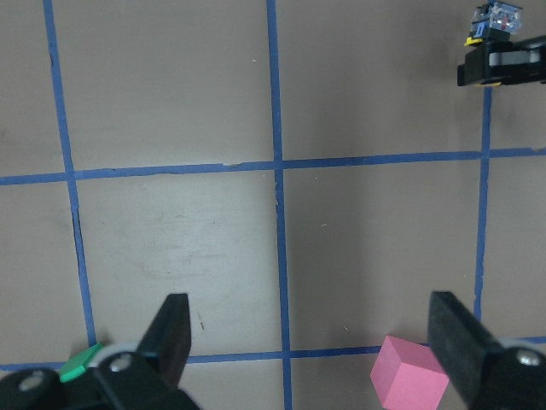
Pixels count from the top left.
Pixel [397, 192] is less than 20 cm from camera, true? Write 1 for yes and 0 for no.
0
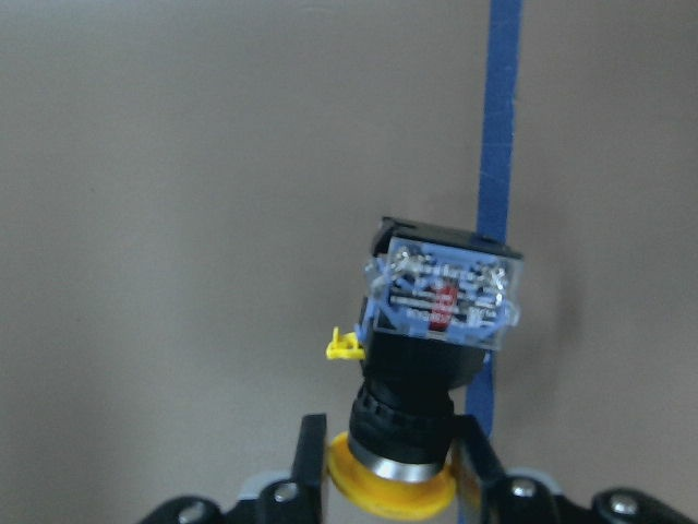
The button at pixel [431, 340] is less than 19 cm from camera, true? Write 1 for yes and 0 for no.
1
